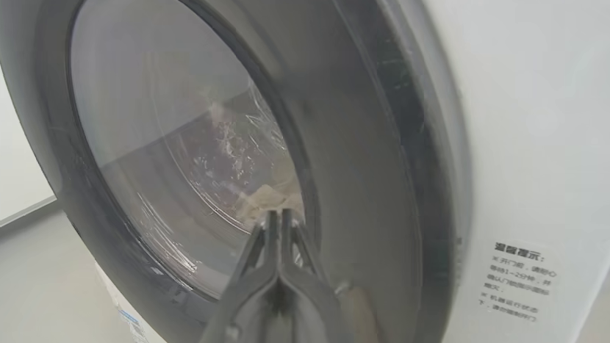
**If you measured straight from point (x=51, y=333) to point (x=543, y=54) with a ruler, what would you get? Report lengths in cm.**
91.1

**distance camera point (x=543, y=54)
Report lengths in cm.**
13.2

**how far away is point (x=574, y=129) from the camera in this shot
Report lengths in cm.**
13.8

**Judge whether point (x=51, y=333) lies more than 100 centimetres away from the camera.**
no

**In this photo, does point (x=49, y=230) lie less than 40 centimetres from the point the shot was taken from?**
no

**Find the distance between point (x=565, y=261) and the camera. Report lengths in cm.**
16.1

